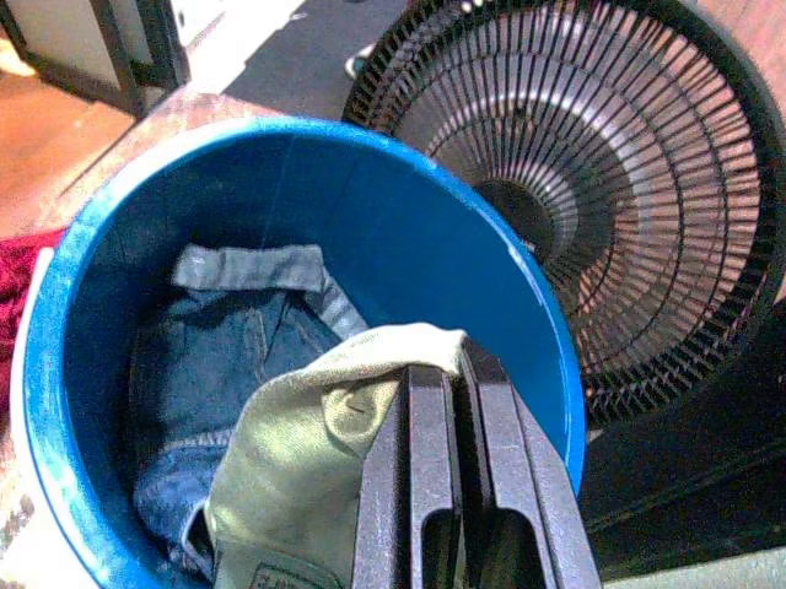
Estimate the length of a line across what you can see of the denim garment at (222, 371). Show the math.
Physical size ~ 22.2 cm
Edge pixels: (137, 510), (300, 245)
Size in pixels = sqrt((300 - 137)**2 + (510 - 245)**2) = 311 px
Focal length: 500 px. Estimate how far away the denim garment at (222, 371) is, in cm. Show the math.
Distance = focal length * physical size / size in pixels = 500 * 22.2 / 311 = 35.7 cm
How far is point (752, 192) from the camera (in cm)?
29.4
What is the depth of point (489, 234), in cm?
35.4
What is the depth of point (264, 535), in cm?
15.3
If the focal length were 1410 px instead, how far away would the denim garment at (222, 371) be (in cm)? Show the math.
Distance = focal length * physical size / size in pixels = 1410 * 22.2 / 311 = 100.6 cm
